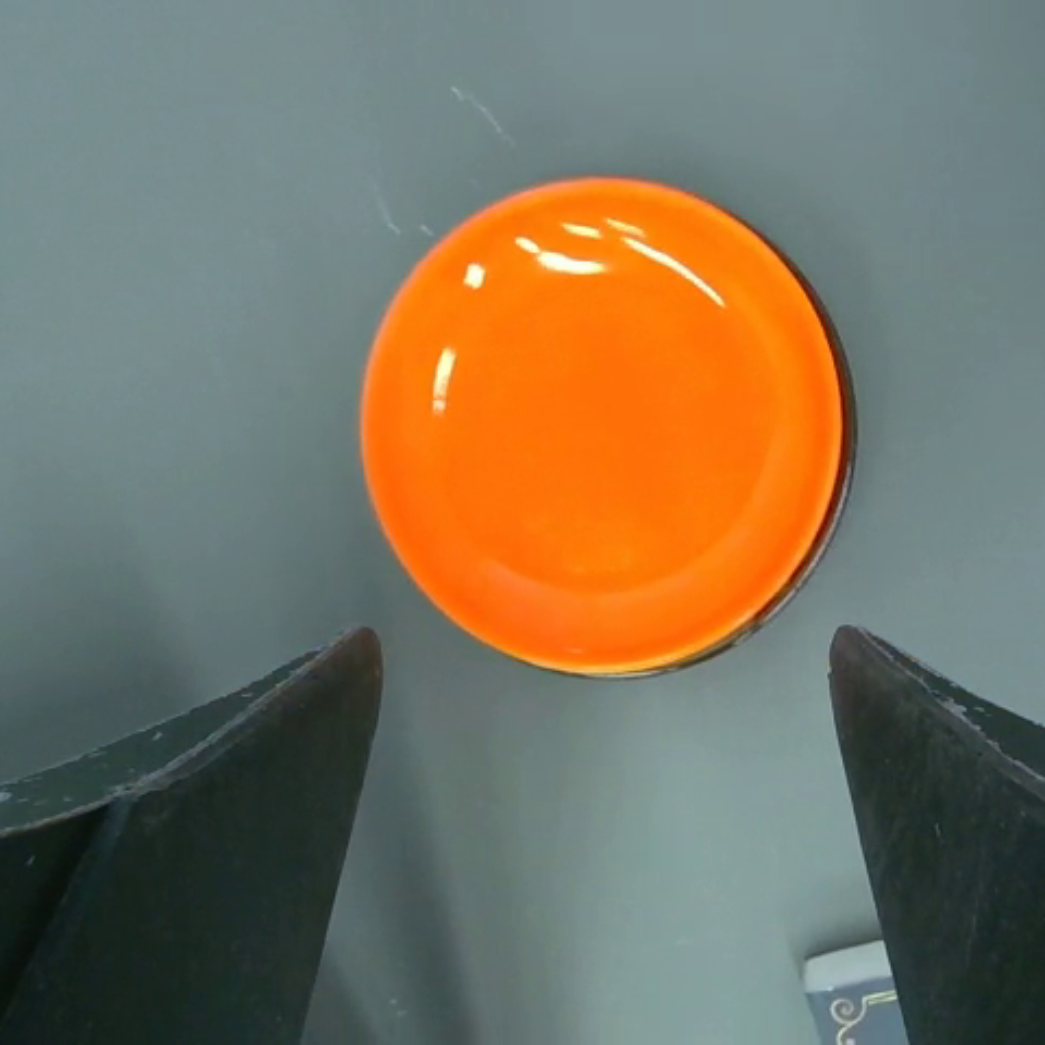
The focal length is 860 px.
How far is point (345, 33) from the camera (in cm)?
30.2
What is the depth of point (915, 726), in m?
0.108
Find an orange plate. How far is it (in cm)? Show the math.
Position in the image: (604, 392)
Endpoints: (603, 179), (603, 673)
Span in the image = 673 - 179 = 494 px
Actual span ≈ 15.3 cm
Depth = focal length × actual span / span in the image = 860 × 15.3 / 494 = 26.6 cm
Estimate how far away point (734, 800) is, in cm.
29.2
